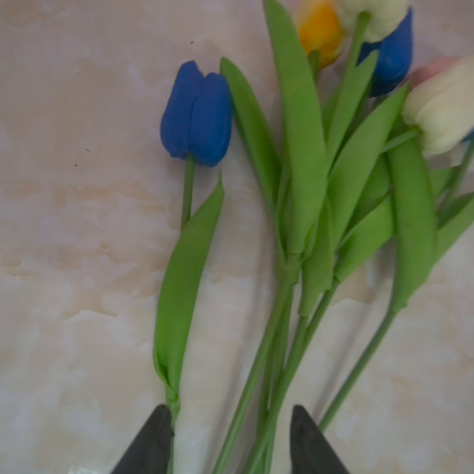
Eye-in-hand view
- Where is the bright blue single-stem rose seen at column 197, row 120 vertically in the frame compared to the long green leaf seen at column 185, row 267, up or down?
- up
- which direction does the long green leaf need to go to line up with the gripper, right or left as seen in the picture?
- right
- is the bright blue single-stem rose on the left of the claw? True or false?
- true
